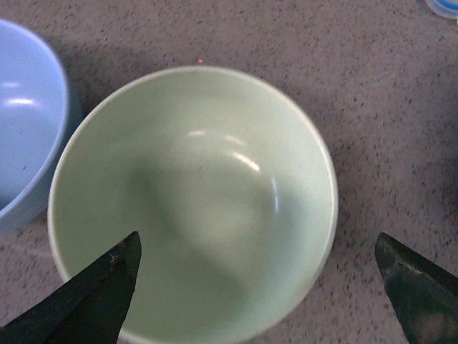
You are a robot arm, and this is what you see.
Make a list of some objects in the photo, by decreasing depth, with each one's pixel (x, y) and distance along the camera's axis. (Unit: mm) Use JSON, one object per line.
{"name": "light blue bowl", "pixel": [40, 111], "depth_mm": 207}
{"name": "light green bowl", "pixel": [228, 188], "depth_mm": 187}

